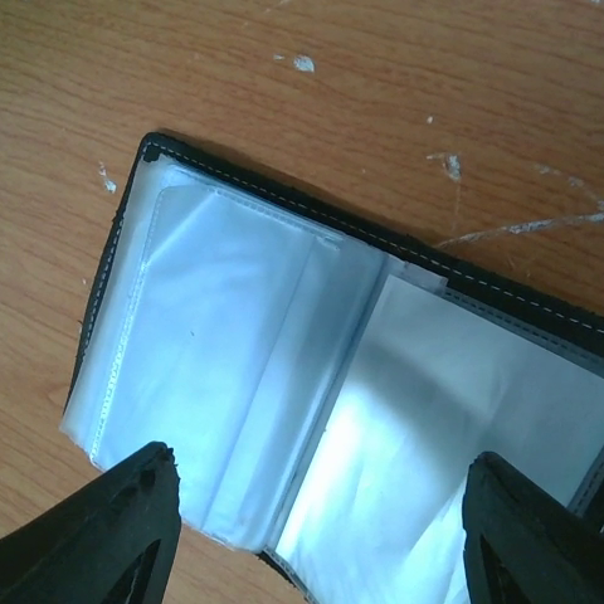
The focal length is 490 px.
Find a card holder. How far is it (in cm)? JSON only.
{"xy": [326, 368], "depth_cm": 12.8}
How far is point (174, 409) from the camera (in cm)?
13.9
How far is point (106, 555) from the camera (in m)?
0.06
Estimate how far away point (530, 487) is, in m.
0.07
